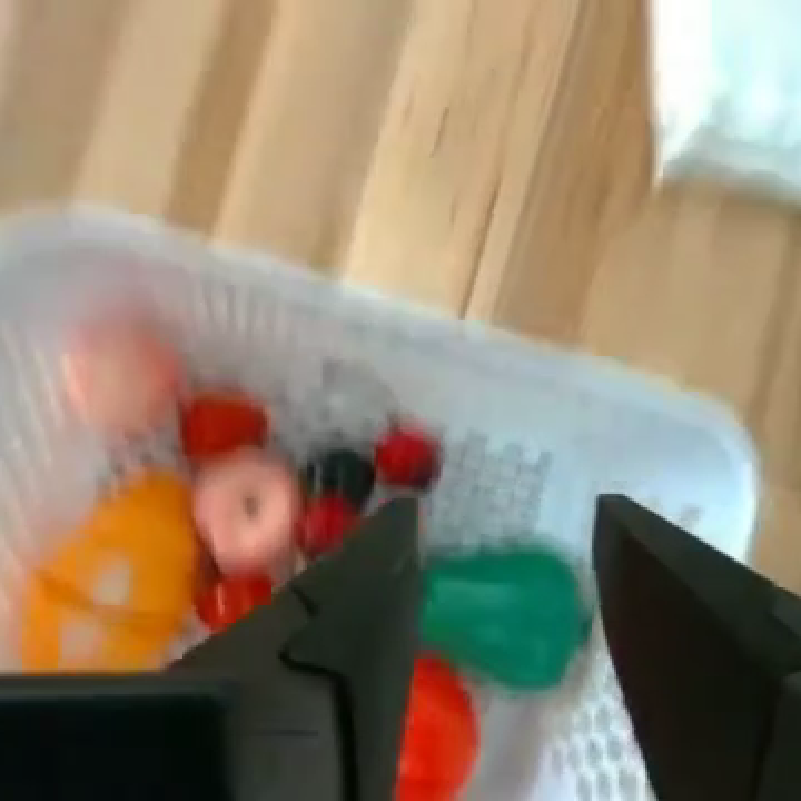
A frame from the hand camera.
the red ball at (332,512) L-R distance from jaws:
left 4.8 cm
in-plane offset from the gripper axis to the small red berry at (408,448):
left 2.5 cm, down 3.7 cm
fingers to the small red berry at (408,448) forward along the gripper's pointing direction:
11.9 cm
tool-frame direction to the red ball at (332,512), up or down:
down
